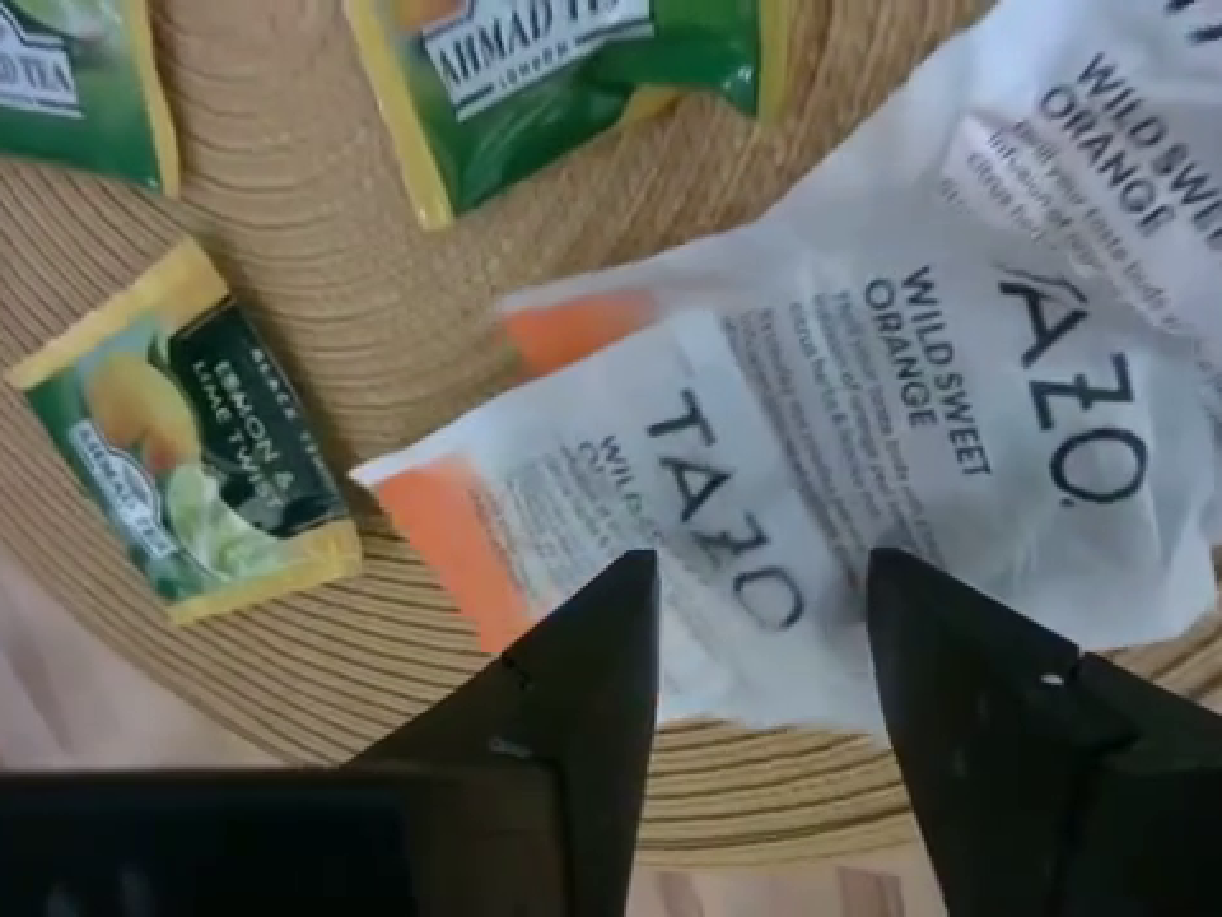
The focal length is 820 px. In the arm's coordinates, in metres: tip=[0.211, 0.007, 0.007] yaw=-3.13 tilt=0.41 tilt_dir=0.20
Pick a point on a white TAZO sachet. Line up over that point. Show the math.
White TAZO sachet: pixel (846, 472)
Where the gripper would land: (806, 553)
Error right in the image ≈ 0.005 m
Error up in the image ≈ 0.014 m
Image right, in the arm's axes = (cos(yaw), sin(yaw)) = (cos(-3.13), sin(-3.13)) = (-1.000, -0.012)
Image up, in the arm's axes = (-sin(yaw), cos(yaw)) = (0.012, -1.000)
Move = error right × image right + error up × image up = 0.005 × (-1.000, -0.012) + 0.014 × (0.012, -1.000) = (-0.005, -0.014) m
Target = tip + move = (0.211, 0.007) + (-0.005, -0.014) = (0.206, -0.007) m
Distance to move = √((-0.005)² + (-0.014)²) = 0.015 m
Lined up before the move (within 0.02 m)? 0.015 < 0.02, so yes
